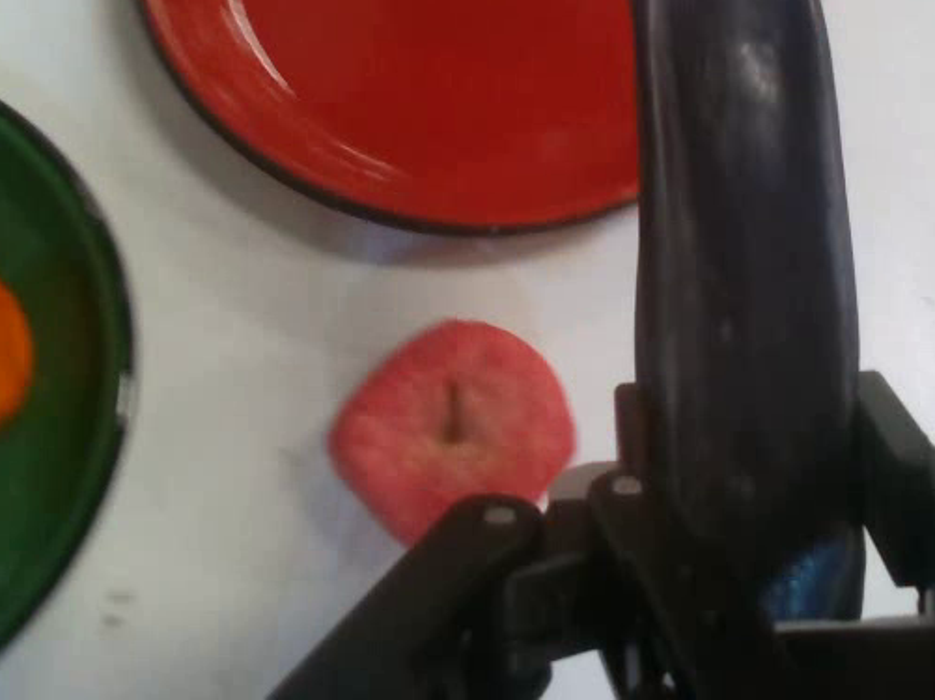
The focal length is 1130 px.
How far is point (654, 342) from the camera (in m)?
0.166
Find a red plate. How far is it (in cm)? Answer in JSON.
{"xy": [407, 47], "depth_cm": 40.7}
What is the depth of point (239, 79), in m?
0.382
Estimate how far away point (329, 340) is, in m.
0.383
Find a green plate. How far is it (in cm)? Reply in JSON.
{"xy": [27, 484], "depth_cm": 35.5}
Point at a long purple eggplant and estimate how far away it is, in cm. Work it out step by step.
Location: (747, 307)
Edge pixels: (642, 195), (842, 185)
Size in the image = √((842 - 642)² + (195 - 185)²) = 200 px
Actual size ≈ 3.0 cm
Distance from the camera = focal length · actual size / size in the image = 1130 · 3.0 / 200 = 16.9 cm
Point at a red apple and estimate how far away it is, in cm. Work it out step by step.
Location: (461, 419)
Edge pixels: (371, 509), (541, 358)
Size in the image = √((541 - 371)² + (509 - 358)²) = 227 px
Actual size ≈ 6.4 cm
Distance from the camera = focal length · actual size / size in the image = 1130 · 6.4 / 227 = 31.9 cm
